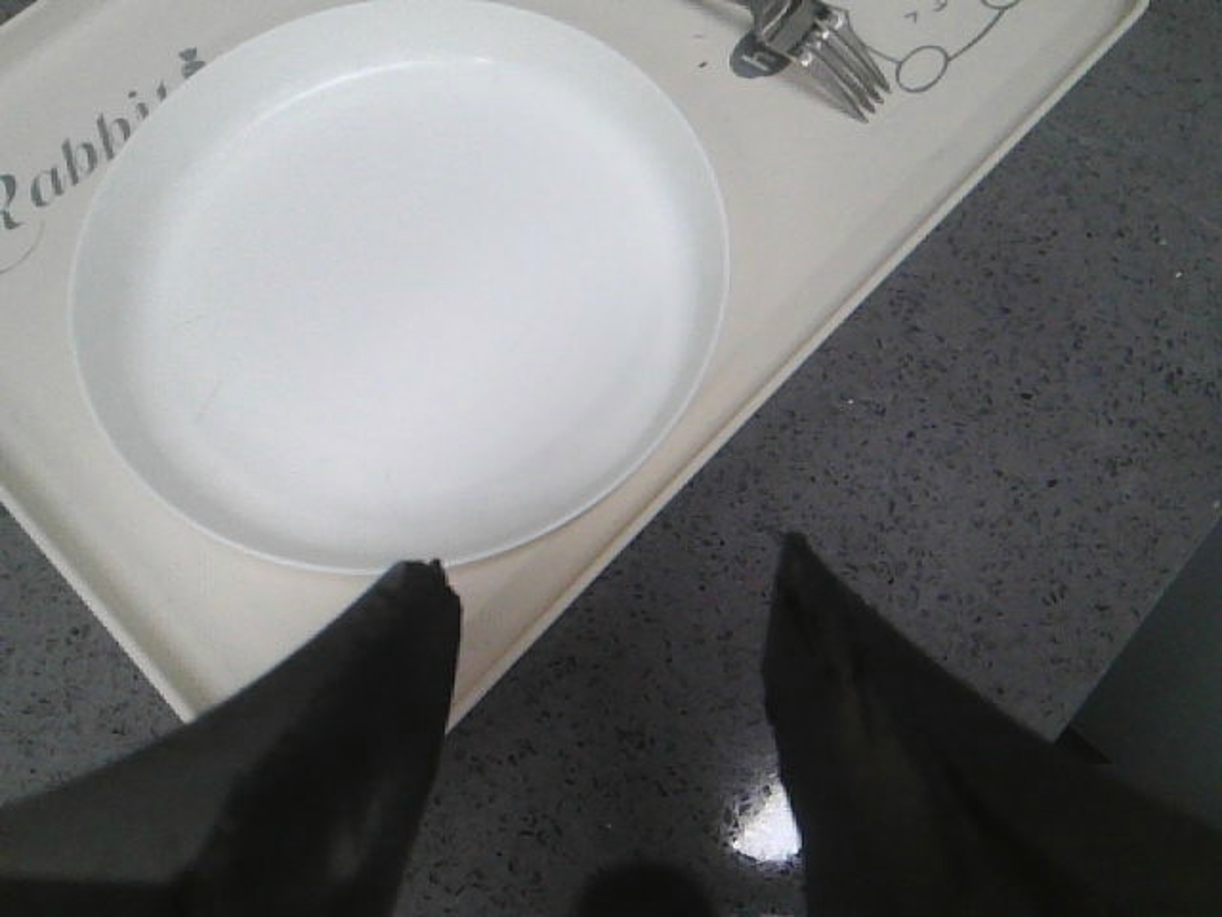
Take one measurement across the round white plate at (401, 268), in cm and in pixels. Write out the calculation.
True size ≈ 18.1 cm
Edge pixels: (73, 285), (726, 285)
Size in the image = 726 - 73 = 653 px
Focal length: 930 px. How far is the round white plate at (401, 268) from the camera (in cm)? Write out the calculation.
Depth = focal length · true size / size in the image = 930 · 18.1 / 653 = 25.8 cm
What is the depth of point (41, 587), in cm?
25.1
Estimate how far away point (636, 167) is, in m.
0.289
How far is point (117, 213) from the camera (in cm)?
27.4
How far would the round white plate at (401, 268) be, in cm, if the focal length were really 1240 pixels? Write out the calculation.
Depth = focal length · true size / size in the image = 1240 · 18.1 / 653 = 34.4 cm
